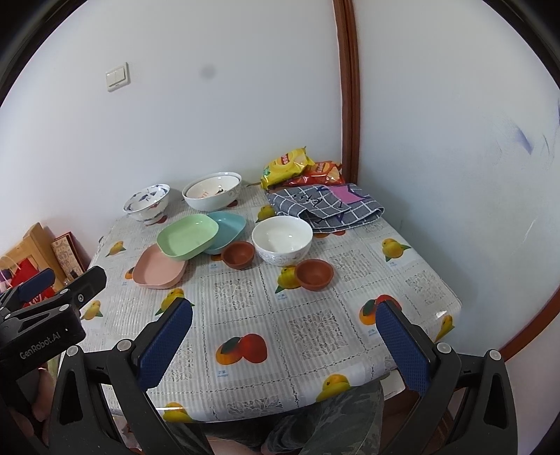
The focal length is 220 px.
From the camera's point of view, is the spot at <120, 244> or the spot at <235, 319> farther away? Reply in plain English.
The spot at <120, 244> is further away.
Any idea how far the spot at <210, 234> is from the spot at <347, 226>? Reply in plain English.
Estimated: 32.7 cm.
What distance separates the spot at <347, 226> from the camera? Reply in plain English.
Somewhere near 51.5 cm.
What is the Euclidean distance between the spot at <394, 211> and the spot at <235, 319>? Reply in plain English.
I'd say 59.5 cm.
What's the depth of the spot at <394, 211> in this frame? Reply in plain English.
I'd say 65.4 cm.
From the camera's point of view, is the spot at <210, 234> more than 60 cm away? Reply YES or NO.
NO
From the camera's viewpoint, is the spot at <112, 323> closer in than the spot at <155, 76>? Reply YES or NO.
YES
